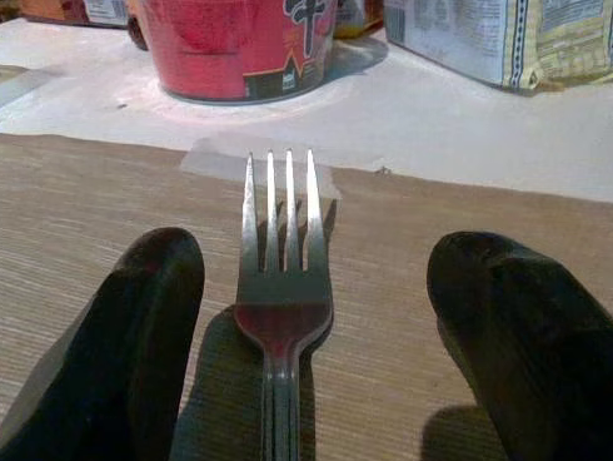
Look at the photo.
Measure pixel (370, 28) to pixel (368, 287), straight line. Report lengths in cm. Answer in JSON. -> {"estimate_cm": 29.7}
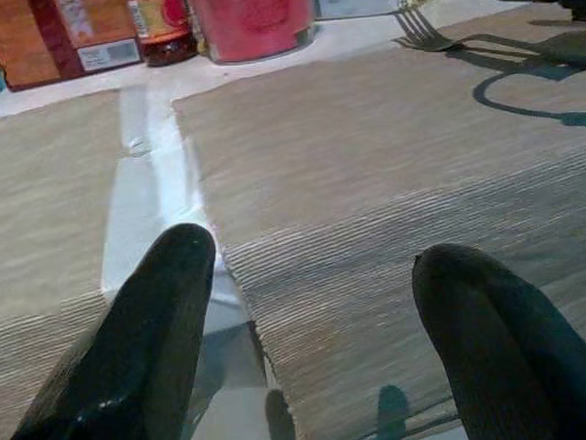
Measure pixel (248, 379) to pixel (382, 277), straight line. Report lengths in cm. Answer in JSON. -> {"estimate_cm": 7.6}
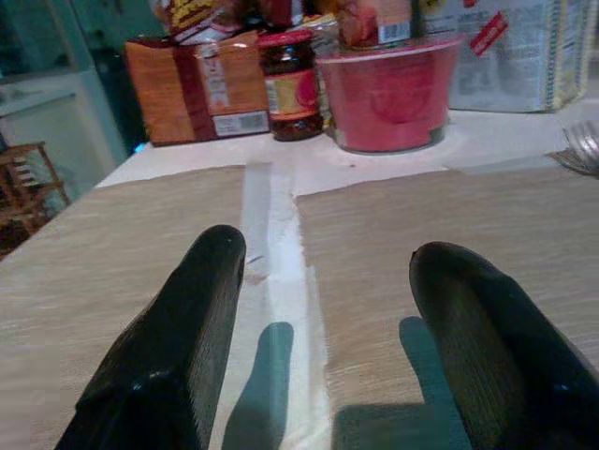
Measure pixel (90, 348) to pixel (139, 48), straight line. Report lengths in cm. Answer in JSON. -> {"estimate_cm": 38.0}
